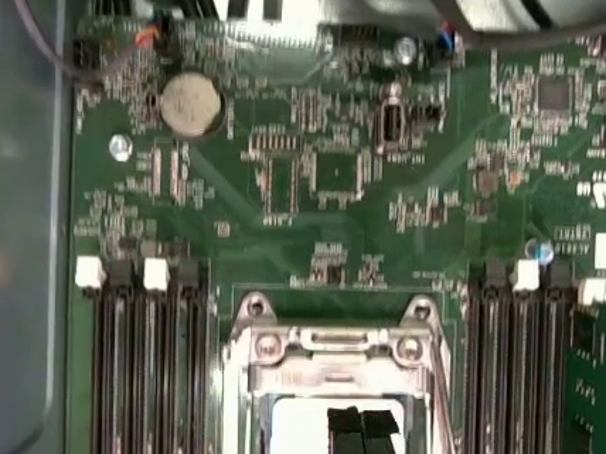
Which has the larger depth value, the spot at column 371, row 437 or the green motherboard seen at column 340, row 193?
The green motherboard seen at column 340, row 193.

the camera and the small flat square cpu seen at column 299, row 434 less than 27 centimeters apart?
Yep.

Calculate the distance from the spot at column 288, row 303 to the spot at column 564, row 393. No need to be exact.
10 centimeters.

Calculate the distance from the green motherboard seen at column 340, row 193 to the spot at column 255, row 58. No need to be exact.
5 centimeters.

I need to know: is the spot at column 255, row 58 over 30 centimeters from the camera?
Nope.

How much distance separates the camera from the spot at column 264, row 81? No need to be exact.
19 centimeters.

